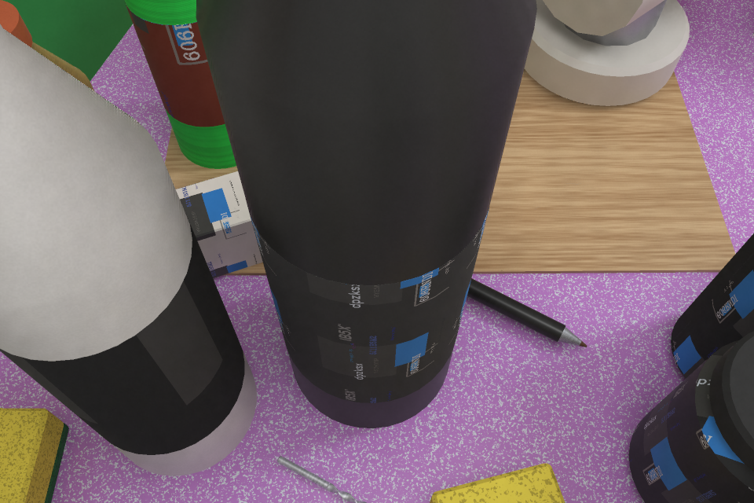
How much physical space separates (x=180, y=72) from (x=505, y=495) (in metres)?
0.271

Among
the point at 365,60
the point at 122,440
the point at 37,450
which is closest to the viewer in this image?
the point at 365,60

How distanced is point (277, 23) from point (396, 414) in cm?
23.4

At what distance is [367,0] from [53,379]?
0.165 meters

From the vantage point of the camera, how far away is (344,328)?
0.815 feet

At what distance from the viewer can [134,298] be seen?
202mm

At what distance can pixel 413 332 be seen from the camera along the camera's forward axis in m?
0.257

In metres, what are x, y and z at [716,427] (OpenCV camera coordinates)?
(0.130, 0.067, 0.259)

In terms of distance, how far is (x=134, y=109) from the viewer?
1.529 ft

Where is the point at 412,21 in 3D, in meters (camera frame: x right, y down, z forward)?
(0.008, -0.049, 0.142)

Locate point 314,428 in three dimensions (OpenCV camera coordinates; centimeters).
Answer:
(-3.2, 9.2, 35.0)

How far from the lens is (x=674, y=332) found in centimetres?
36.8

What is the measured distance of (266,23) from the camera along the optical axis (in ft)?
0.483

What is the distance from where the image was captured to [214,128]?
40.4cm

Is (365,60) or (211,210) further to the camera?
(211,210)

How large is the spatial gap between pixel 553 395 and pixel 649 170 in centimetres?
17.2

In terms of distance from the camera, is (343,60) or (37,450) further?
(37,450)

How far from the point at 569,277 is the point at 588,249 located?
2.3 cm

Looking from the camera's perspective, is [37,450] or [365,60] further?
[37,450]

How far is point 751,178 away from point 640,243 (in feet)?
0.323

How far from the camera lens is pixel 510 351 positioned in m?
0.373

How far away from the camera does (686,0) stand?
0.528m

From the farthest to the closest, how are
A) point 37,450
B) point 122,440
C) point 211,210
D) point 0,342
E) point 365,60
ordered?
point 211,210 > point 37,450 > point 122,440 > point 0,342 > point 365,60
